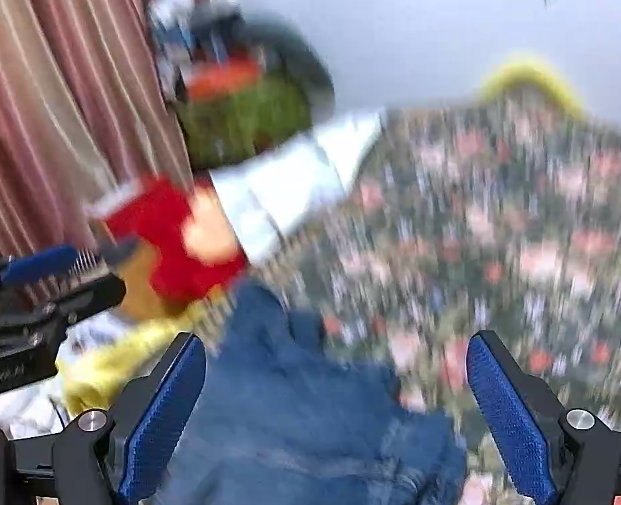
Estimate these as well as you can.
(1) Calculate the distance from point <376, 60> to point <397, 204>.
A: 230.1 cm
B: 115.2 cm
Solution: B: 115.2 cm
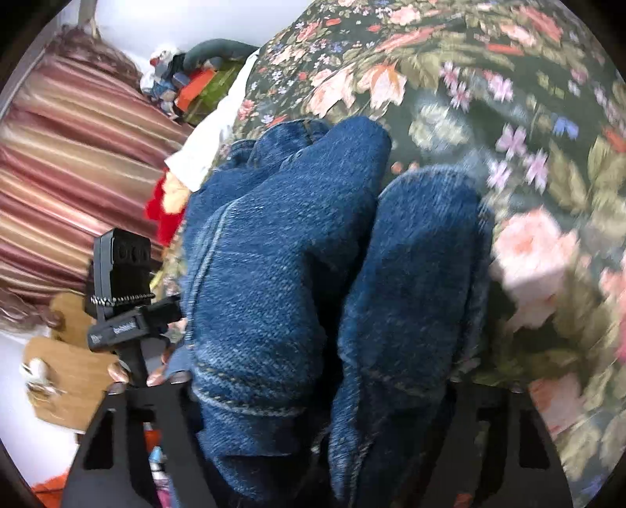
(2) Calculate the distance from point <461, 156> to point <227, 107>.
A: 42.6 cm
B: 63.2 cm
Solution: B: 63.2 cm
